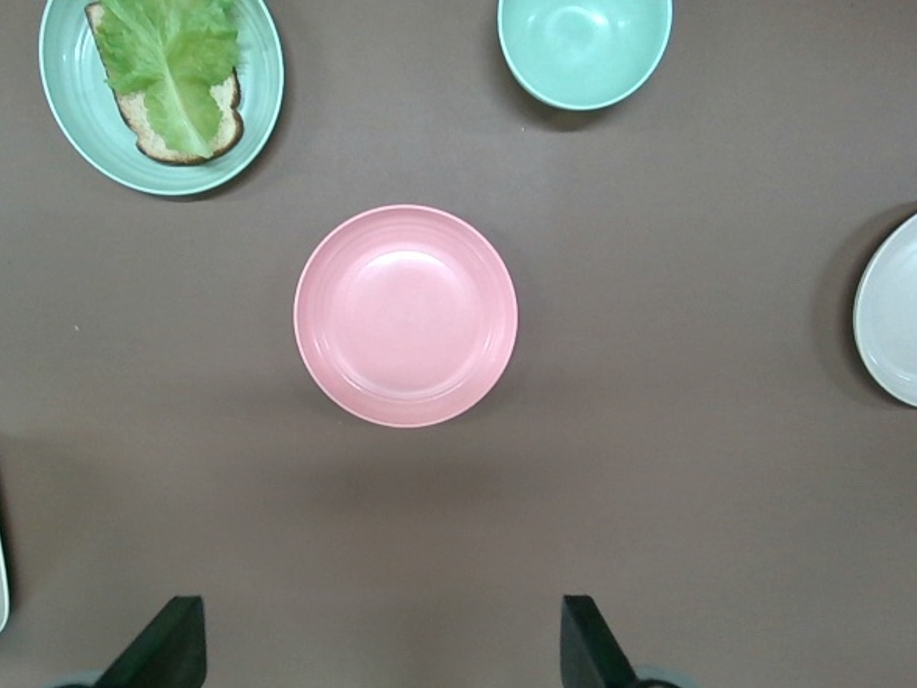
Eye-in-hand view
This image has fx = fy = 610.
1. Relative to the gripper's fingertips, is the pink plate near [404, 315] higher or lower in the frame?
higher
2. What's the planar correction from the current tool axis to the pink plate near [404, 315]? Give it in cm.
left: 1 cm, up: 9 cm
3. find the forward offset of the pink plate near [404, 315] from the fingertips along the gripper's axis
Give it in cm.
40 cm
